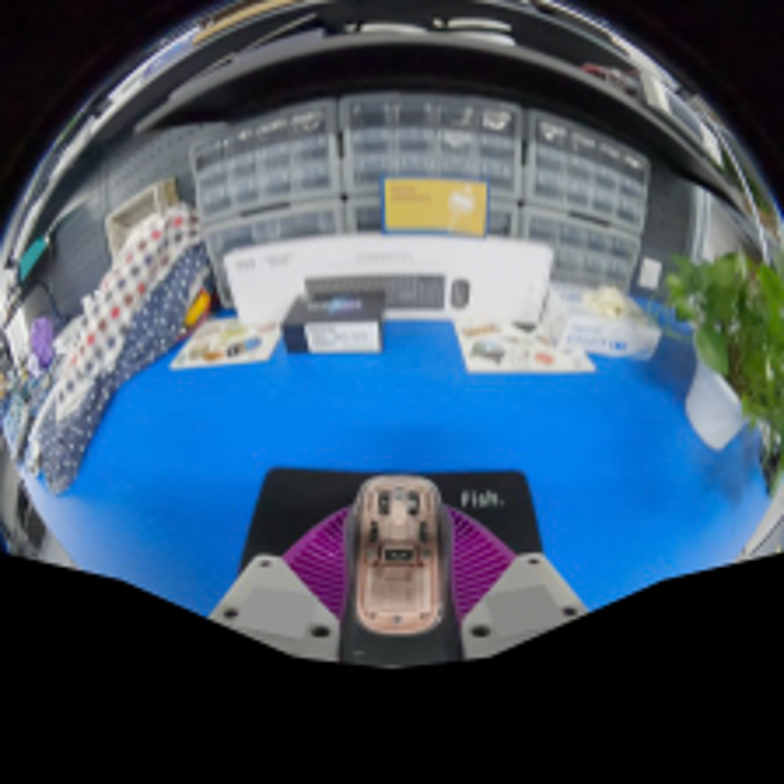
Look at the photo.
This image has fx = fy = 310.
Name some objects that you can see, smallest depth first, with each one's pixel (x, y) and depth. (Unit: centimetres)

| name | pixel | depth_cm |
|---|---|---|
| black mouse pad | [288, 502] | 26.3 |
| yellow box | [411, 204] | 37.2 |
| white tissue pack | [603, 323] | 38.8 |
| black box | [351, 323] | 40.6 |
| sticker sheet | [491, 348] | 43.5 |
| white keyboard box | [425, 278] | 44.9 |
| sticker sheet | [218, 341] | 48.9 |

